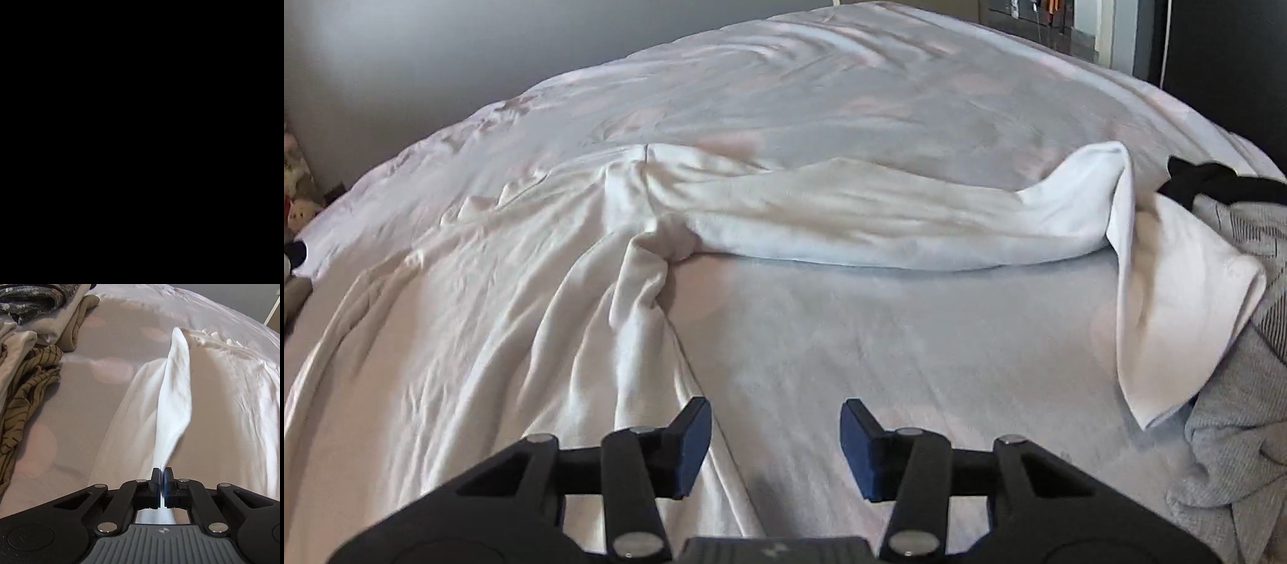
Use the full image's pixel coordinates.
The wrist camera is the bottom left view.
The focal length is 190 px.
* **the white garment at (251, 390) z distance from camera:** 36.6 centimeters
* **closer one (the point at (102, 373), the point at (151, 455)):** the point at (151, 455)
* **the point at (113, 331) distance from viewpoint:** 38.5 centimeters
